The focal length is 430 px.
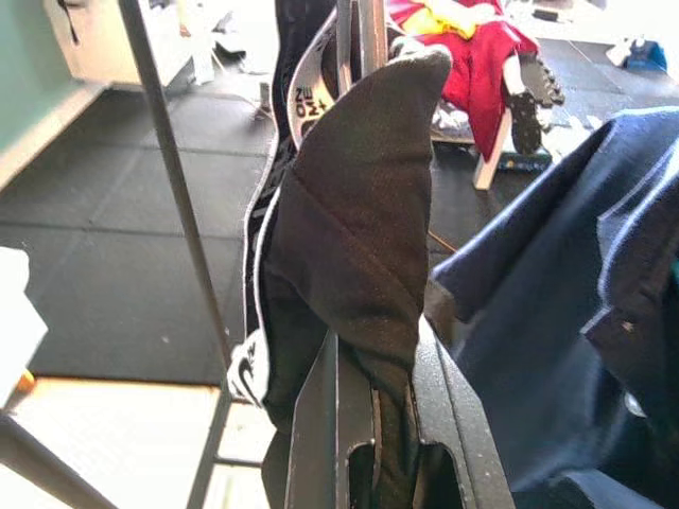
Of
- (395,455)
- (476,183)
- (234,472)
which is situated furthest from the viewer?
(476,183)

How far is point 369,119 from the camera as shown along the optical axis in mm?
75

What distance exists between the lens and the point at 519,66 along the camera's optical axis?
1.078m

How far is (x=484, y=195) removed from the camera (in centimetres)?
142.4

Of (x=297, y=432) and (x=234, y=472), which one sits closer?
(x=297, y=432)

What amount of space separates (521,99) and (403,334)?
1.100 metres

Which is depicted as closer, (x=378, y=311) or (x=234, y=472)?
(x=378, y=311)

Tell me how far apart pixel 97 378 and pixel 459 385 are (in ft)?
3.373

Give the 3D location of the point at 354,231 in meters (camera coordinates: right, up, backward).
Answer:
(0.002, 0.003, -0.074)

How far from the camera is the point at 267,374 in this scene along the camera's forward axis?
113mm

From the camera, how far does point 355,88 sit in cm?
7.5

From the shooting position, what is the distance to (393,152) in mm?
75

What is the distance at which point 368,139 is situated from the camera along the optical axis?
0.075 m

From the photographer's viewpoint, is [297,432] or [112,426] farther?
[112,426]

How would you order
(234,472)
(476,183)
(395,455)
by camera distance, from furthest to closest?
1. (476,183)
2. (234,472)
3. (395,455)

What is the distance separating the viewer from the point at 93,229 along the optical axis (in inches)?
47.78

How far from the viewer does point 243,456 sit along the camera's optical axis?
31.99 inches

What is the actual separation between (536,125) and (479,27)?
13.39 inches

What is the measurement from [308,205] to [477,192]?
1444 millimetres

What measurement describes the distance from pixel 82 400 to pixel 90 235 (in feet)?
1.675

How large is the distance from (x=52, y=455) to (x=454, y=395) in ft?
0.991

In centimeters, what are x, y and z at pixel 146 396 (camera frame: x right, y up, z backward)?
(-40.6, -30.9, -88.4)

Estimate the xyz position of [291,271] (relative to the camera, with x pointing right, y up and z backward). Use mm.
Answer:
(-10, -5, -84)
